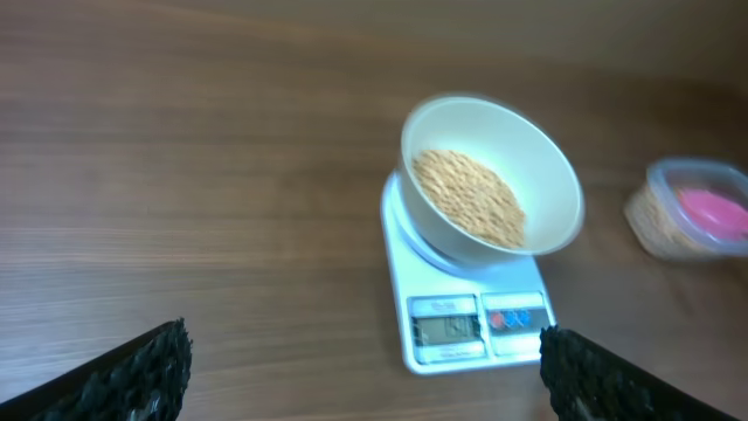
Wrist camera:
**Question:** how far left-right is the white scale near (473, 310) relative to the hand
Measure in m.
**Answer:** Right by 0.088m

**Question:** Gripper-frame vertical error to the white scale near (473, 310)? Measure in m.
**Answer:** Down by 0.155m

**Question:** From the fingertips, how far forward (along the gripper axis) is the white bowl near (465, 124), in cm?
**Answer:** 31.0cm

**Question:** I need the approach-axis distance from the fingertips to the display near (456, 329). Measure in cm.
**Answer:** 17.7cm

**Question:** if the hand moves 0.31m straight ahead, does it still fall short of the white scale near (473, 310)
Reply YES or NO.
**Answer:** NO

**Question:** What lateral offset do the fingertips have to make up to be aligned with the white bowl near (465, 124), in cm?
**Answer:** Right by 9.1cm

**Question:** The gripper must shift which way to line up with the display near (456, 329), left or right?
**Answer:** Right

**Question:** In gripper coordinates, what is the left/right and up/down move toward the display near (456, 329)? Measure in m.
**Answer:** Right by 0.070m, down by 0.162m

